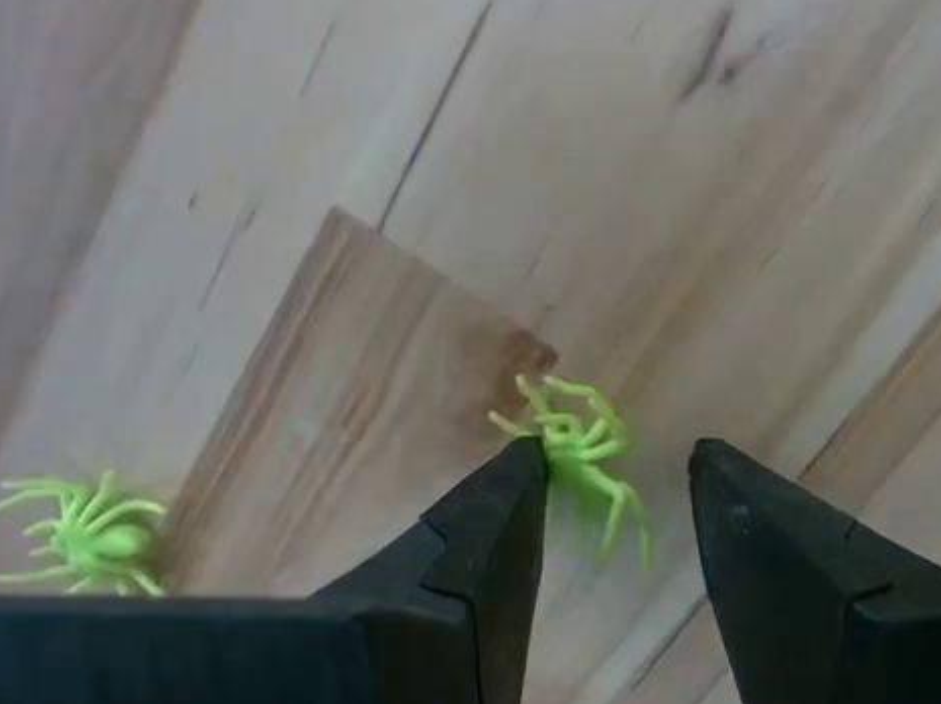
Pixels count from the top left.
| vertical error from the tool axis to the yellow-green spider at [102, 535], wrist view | down by 0.7 inches |
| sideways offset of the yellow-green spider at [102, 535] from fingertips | left by 3.8 inches |
